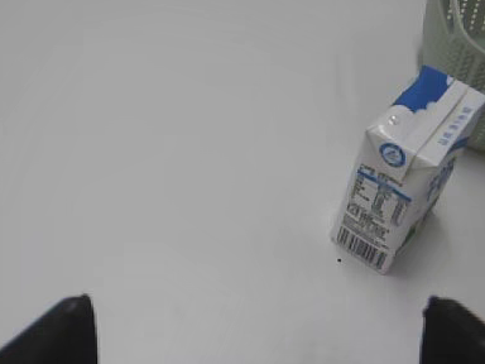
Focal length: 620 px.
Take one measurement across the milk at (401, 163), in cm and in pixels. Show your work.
True size ≈ 11.9 cm
Opposite edges: (355, 256), (447, 75)
Size in the image = √((447 − 355)² + (256 − 75)²) = 203 px
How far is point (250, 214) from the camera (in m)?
0.396
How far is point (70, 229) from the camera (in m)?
0.386
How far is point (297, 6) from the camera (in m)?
0.531
